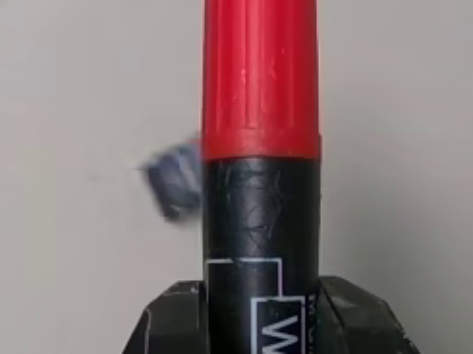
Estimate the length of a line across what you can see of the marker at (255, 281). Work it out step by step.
True span ≈ 1.6 cm
Opposite edges: (205, 281), (317, 281)
Span in the image = 317 − 205 = 112 px
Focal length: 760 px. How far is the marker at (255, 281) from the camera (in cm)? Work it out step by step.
Depth = focal length × true span / span in the image = 760 × 1.6 / 112 = 10.9 cm
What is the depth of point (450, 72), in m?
0.220
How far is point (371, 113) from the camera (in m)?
0.220
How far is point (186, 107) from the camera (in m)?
0.221
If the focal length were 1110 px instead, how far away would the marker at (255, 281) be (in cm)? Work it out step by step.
Depth = focal length × true span / span in the image = 1110 × 1.6 / 112 = 15.9 cm
